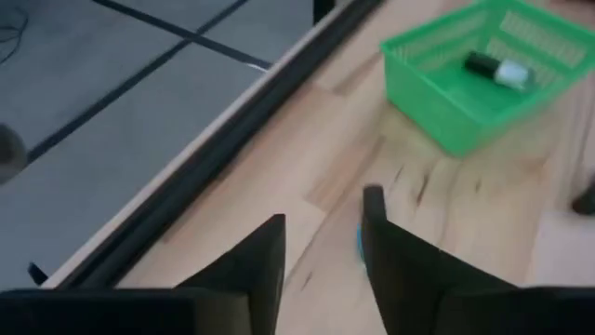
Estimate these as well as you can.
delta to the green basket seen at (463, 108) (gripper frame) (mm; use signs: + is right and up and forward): [102, 25, 112]
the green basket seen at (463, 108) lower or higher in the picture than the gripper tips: higher
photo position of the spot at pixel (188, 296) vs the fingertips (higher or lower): lower
